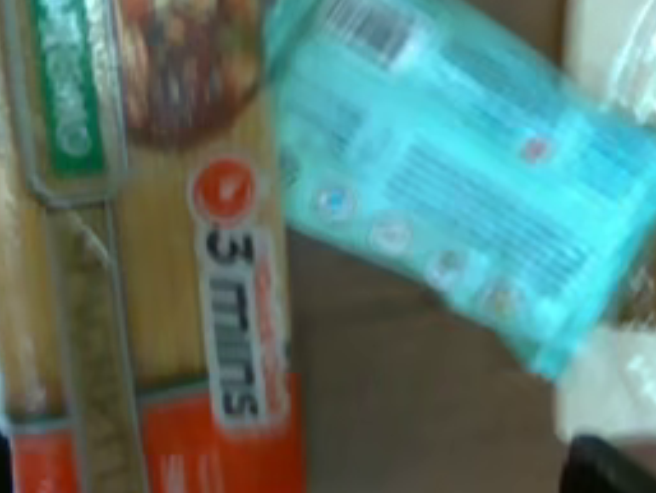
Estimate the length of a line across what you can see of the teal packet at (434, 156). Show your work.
True size ≈ 7.6 cm
Edge pixels: (365, 260), (515, 37)
Size in the image = √((515 - 365)² + (260 - 37)²) = 269 px
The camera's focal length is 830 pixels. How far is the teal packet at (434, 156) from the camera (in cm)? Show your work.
Distance = focal length · true size / size in the image = 830 · 7.6 / 269 = 23.4 cm
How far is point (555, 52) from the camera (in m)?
0.259
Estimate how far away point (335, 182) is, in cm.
23.6
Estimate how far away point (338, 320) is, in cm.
25.9
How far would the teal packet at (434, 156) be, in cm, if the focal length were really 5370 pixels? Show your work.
Distance = focal length · true size / size in the image = 5370 · 7.6 / 269 = 151.7 cm
